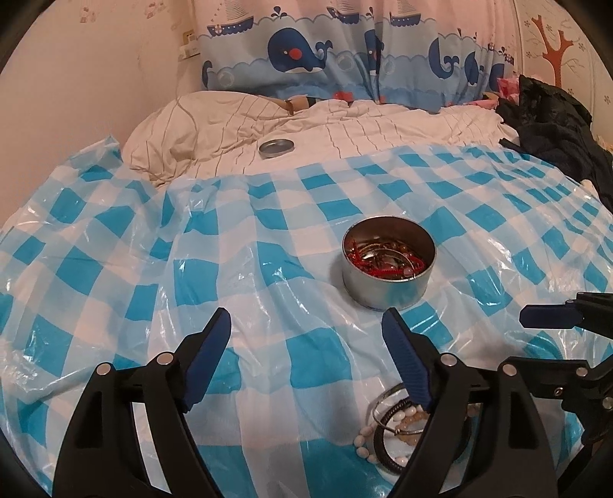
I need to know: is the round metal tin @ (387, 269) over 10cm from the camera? Yes
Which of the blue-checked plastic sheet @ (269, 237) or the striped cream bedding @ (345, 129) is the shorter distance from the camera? The blue-checked plastic sheet sits closer.
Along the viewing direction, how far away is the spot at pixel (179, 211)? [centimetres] The depth is 32.4cm.
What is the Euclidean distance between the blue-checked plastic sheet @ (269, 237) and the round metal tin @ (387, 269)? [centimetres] 13.6cm
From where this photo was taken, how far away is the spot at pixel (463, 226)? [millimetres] Depth: 257mm.
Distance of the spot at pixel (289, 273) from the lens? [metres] 0.230m.
